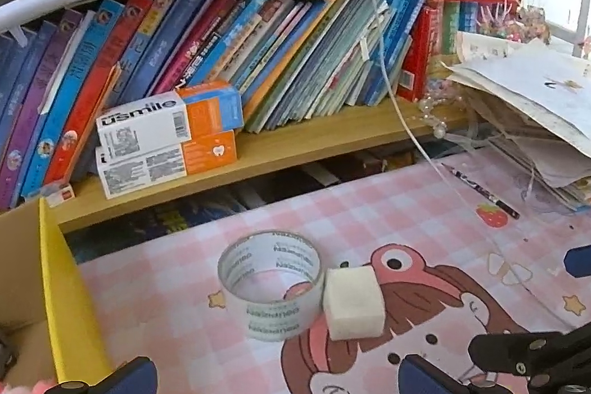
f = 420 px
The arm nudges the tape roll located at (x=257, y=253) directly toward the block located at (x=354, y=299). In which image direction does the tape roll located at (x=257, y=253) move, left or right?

Right.

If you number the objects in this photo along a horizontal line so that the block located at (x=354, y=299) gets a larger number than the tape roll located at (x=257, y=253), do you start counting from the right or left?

Left.

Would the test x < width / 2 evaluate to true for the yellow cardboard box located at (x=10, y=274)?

Yes.

